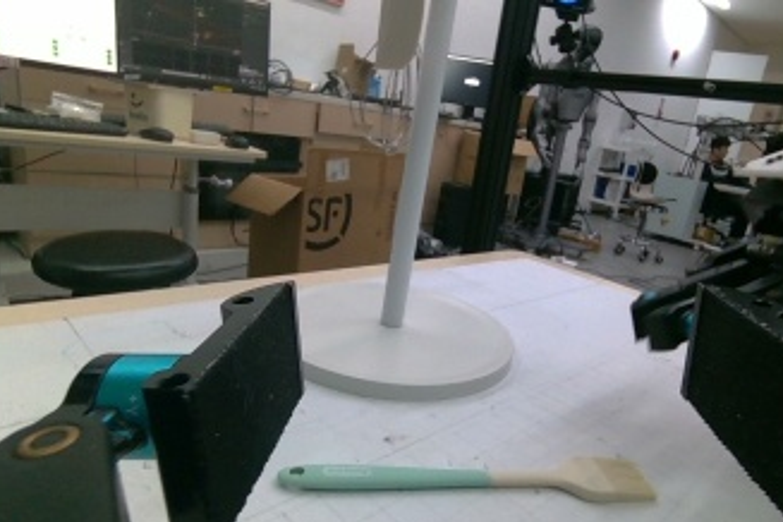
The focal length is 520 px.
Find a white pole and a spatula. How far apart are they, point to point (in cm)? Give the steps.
White pole: at (422, 125), depth ≈ 38.9 cm
Spatula: at (599, 480), depth ≈ 28.7 cm
Difference across the image ≈ 24.9 cm
Depth difference = 38.9 − 28.7 = 10.2 cm
Distance = √(difference across the image² + depth difference²) = √(24.9² + 10.2²) = 26.9 cm
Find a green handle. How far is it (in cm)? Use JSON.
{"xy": [329, 477], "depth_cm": 25.7}
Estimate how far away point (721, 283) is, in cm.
31.8
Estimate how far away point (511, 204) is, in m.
3.69
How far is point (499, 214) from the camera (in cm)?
164.4
